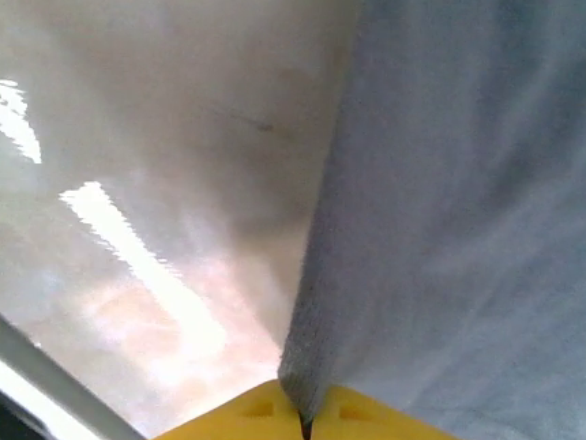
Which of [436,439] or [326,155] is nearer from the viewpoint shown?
[436,439]

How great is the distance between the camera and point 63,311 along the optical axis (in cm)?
13.2

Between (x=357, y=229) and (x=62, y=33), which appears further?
(x=357, y=229)

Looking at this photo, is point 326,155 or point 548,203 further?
point 548,203

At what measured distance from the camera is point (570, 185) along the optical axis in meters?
0.151

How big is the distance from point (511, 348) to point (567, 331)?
22 millimetres

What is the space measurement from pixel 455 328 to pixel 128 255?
101mm

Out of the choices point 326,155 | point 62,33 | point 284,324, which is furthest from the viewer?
point 284,324

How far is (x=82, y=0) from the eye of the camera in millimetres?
101

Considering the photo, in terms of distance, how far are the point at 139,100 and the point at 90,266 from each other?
42 mm

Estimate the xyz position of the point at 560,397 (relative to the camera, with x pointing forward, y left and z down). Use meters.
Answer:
(0.202, -0.102, 0.068)

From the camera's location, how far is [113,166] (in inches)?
4.62

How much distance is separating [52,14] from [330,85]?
0.058 meters

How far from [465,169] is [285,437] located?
9.3 centimetres

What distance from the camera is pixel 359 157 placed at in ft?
0.420

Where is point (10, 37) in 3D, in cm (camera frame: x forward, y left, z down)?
(10.1, 5.3, -3.4)

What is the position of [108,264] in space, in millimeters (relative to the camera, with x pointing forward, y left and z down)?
(129, 44, 11)

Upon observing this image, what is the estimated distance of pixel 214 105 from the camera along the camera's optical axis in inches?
4.57

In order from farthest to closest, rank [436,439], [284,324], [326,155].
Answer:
[284,324] > [326,155] > [436,439]

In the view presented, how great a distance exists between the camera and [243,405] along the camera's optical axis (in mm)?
82

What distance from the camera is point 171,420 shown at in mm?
159

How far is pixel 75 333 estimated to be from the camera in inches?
5.35

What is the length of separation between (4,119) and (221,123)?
0.043m
